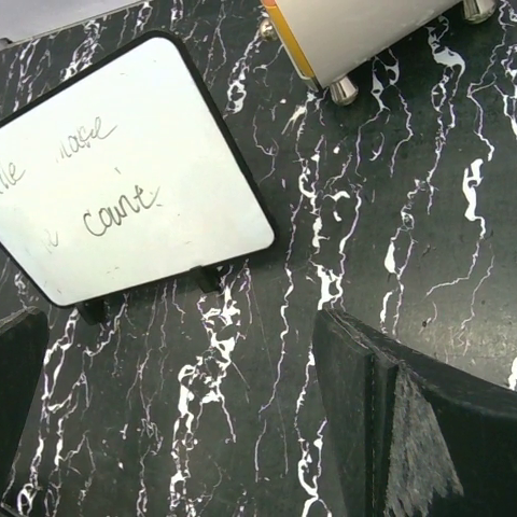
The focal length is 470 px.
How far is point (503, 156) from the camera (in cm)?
36.7
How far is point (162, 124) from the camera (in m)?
0.38
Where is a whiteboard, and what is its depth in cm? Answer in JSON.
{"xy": [103, 183], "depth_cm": 42.7}
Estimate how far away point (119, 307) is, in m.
0.55
